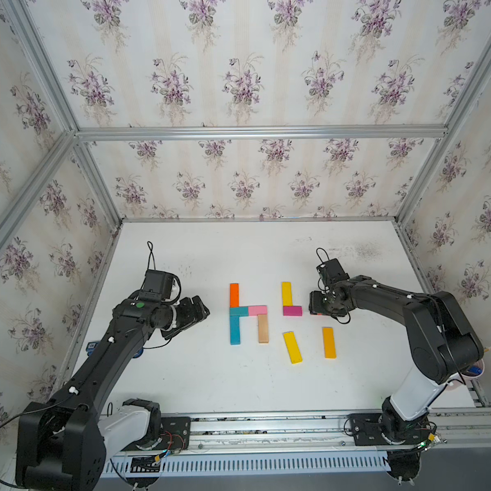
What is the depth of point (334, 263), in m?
0.80
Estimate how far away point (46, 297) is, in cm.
86.0
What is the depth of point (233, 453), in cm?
72.0
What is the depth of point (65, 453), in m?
0.39
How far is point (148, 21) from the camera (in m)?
0.76
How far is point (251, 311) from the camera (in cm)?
95.6
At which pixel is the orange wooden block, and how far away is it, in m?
(234, 287), 1.013 m
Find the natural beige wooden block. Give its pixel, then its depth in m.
(263, 320), 0.939 m
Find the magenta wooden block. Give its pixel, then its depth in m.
(287, 310), 0.961 m
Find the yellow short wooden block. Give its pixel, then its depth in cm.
(287, 289), 101.2 cm
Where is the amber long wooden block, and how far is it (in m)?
(330, 346), 0.889 m
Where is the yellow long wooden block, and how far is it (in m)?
(295, 356), 0.874 m
